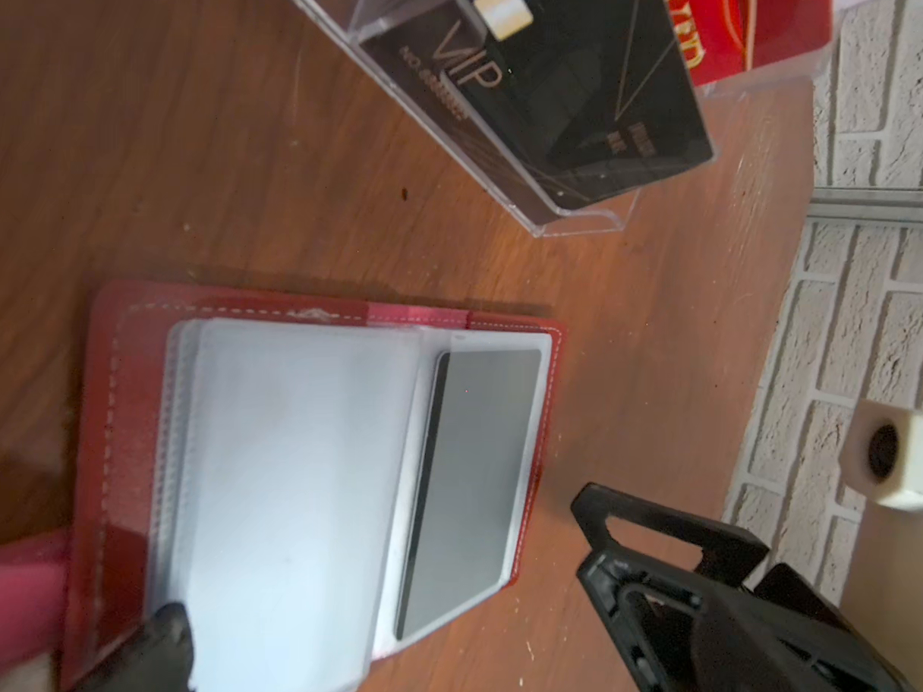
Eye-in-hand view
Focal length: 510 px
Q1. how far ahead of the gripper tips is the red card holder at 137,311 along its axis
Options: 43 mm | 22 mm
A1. 22 mm

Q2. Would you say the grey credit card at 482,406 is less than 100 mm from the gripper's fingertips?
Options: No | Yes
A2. Yes

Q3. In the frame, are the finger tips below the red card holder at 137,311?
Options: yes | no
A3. yes

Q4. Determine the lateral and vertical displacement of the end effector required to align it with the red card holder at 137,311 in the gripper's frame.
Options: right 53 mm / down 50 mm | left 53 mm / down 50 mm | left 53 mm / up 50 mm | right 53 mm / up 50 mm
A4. left 53 mm / up 50 mm

